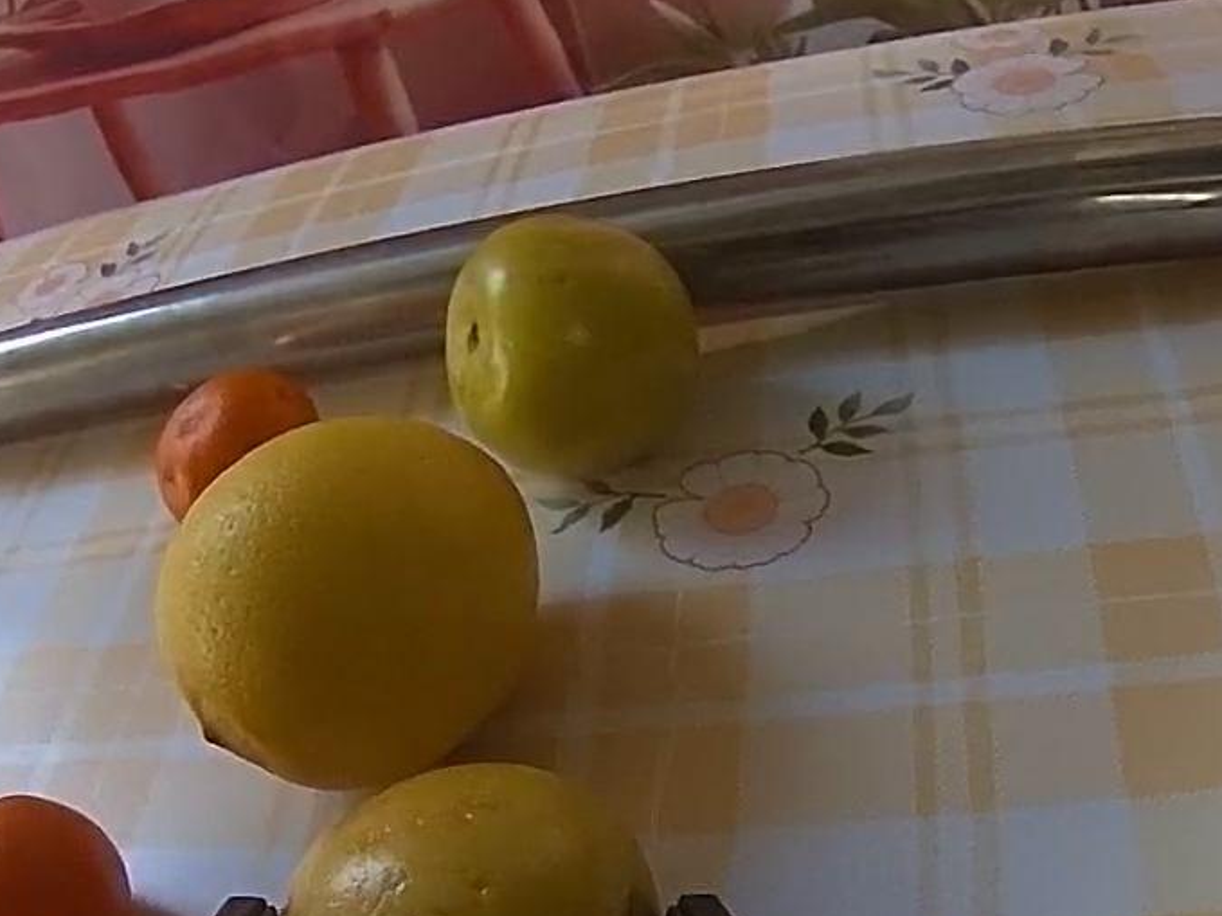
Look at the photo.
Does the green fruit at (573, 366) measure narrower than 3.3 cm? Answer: No.
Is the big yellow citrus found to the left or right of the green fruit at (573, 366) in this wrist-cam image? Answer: Left.
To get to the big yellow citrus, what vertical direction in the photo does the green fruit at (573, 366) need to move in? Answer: Down.
